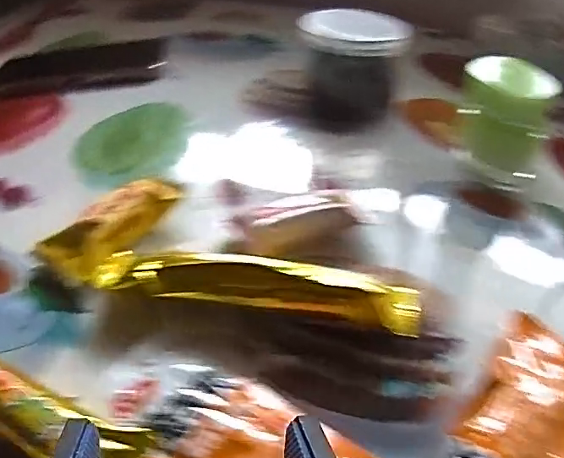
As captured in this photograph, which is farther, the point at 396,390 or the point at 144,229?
the point at 144,229

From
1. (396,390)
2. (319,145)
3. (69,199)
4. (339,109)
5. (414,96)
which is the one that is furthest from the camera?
(414,96)

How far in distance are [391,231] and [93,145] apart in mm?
194

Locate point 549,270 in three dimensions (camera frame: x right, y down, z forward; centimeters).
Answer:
(14.1, 1.7, 24.8)

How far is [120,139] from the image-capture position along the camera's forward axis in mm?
325

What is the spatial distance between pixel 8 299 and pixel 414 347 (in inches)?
7.27

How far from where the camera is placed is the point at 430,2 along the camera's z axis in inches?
20.78

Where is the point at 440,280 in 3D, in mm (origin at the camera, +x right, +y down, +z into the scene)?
(76, 22, 239)

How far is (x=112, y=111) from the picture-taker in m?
0.355

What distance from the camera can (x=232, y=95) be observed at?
1.224 feet

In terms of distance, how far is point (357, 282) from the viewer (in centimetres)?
20.5

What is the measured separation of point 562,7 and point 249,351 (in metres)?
0.406

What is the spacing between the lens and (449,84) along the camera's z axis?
1.339 feet

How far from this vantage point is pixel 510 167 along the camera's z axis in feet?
0.965

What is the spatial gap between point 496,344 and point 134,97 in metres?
0.298

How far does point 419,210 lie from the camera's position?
10.93 inches

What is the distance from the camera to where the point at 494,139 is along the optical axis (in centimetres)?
28.9

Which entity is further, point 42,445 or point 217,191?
point 217,191

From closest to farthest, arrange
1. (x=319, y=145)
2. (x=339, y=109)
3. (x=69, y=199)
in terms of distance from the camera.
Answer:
1. (x=69, y=199)
2. (x=319, y=145)
3. (x=339, y=109)

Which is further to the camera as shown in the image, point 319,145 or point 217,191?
point 319,145

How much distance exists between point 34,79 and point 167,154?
173 mm

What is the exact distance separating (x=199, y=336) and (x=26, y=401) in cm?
7.6

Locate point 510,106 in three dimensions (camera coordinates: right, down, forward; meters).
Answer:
(0.132, -0.072, 0.273)
